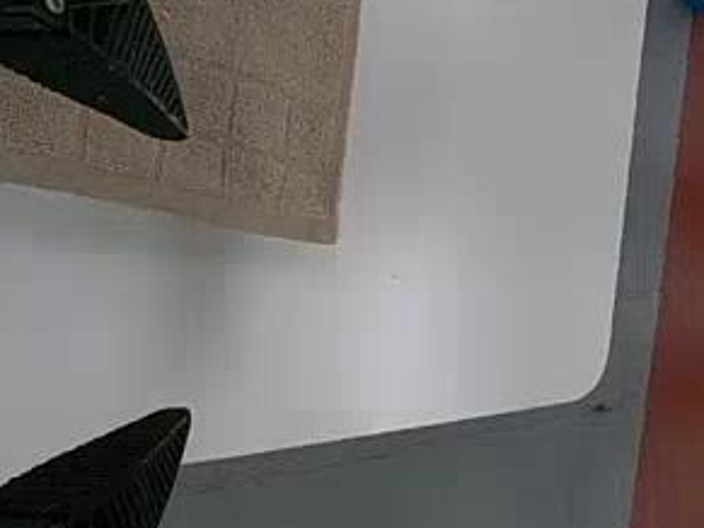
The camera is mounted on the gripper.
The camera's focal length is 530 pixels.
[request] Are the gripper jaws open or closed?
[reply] open
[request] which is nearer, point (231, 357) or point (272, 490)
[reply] Point (231, 357)
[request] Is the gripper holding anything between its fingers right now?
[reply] No, there's nothing gripped between the fingers.
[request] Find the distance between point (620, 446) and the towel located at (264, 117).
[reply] Roughly 80.6 inches
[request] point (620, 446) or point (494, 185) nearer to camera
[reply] Point (494, 185)
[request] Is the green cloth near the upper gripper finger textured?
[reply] The cloth there is brown/tan rather than green, and it does look textured.
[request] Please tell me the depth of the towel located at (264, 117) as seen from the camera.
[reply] Roughly 10.4 inches
